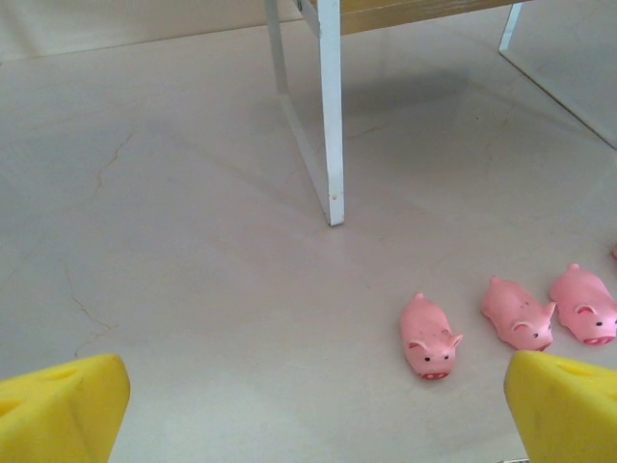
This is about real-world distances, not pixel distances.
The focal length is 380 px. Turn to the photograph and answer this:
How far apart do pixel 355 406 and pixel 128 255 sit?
8.31 inches

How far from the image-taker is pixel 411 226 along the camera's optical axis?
0.31 m

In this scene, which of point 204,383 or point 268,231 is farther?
point 268,231

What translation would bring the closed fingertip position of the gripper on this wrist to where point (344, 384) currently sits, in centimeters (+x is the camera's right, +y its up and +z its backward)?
(2.1, -6.0, -14.1)

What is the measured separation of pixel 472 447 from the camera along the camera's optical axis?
20.9cm

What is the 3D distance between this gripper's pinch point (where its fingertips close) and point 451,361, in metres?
0.16

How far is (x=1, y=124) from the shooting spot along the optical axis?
43.6 cm

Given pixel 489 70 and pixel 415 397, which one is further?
pixel 489 70

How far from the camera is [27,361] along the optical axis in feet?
0.84

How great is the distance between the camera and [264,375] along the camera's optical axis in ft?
0.79

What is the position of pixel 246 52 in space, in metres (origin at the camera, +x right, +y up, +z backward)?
(-0.085, 0.241, -0.509)

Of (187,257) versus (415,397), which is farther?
(187,257)

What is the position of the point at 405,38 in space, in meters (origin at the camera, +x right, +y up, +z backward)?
(0.131, 0.261, -0.510)

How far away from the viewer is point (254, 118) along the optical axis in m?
0.41

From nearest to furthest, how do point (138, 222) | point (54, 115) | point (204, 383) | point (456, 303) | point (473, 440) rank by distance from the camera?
point (473, 440)
point (204, 383)
point (456, 303)
point (138, 222)
point (54, 115)

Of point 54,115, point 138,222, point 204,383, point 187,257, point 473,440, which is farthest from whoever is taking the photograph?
point 54,115

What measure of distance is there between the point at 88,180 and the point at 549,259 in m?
0.41

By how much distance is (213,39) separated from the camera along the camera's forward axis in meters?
0.54

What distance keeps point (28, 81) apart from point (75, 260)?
0.34m

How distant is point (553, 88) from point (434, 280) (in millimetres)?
299

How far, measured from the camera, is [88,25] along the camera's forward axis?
1.695ft

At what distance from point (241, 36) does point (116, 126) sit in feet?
0.77

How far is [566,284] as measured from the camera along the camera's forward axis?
0.807ft

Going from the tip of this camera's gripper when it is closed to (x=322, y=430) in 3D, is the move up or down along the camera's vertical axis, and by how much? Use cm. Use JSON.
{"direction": "down", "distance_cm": 8.1}

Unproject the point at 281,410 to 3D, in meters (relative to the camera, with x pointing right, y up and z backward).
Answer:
(-0.016, -0.108, -0.228)

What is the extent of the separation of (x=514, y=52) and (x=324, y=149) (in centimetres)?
29.4

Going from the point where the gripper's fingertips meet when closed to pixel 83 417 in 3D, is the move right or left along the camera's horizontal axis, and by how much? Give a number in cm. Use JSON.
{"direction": "left", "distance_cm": 4.9}
